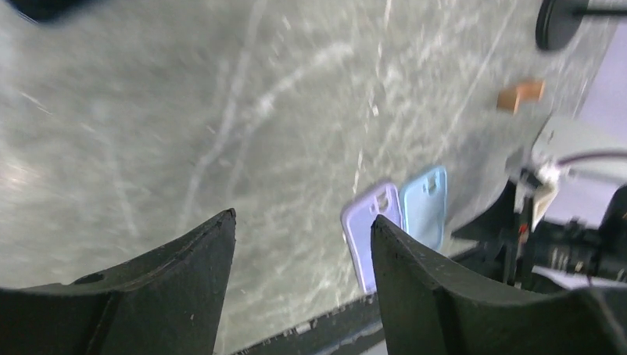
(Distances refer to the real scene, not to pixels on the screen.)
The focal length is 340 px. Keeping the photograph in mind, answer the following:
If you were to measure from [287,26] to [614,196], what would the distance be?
328mm

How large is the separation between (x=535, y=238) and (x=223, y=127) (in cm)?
33.9

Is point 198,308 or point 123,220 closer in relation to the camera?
point 198,308

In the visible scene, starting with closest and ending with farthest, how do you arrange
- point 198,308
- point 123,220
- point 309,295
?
point 198,308
point 123,220
point 309,295

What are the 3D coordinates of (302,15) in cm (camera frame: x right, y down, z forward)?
(-0.8, -12.1, 25.2)

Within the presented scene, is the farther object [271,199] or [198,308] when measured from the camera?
[271,199]

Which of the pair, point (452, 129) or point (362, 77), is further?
point (452, 129)

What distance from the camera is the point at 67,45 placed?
0.599 ft

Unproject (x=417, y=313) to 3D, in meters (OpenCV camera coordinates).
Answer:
(0.025, 0.033, 0.080)

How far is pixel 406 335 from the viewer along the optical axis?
0.090 m

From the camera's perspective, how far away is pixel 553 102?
1.890 ft

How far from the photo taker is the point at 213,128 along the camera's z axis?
9.70 inches

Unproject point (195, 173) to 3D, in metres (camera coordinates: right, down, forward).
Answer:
(-0.088, -0.003, 0.252)

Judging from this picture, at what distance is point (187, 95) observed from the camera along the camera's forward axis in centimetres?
22.8

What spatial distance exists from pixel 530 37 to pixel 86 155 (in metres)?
0.526

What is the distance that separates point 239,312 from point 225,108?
204 mm

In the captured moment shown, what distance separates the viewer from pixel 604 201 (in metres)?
0.692

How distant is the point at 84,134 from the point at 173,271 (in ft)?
0.534

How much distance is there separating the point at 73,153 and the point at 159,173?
5.1cm

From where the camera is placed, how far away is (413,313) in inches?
3.27

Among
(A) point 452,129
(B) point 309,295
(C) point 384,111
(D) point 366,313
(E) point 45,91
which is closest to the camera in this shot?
(E) point 45,91

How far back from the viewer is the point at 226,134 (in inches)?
10.02

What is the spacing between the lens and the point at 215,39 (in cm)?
22.4
